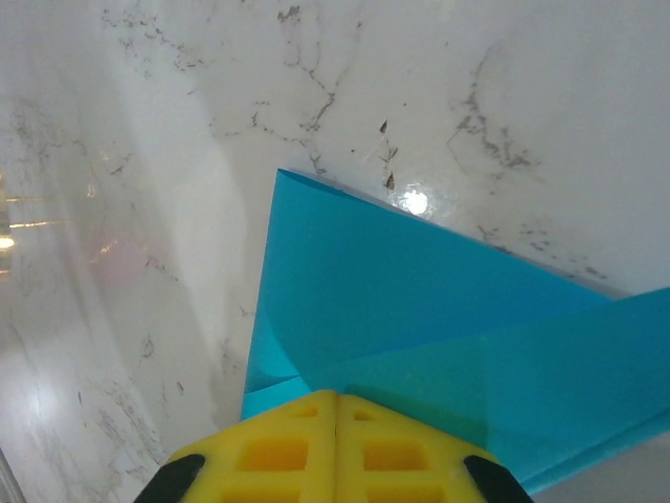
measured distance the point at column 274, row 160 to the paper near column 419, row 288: 1.9 inches.
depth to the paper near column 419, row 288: 2.9 inches.
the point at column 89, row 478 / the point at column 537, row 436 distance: 11.2 inches.
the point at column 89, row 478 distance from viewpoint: 9.9 inches.
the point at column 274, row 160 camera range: 3.9 inches.
